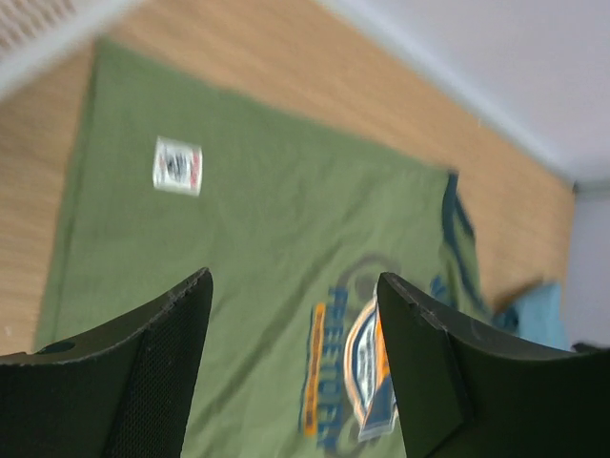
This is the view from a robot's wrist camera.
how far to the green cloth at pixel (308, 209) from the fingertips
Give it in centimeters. 25.7 cm
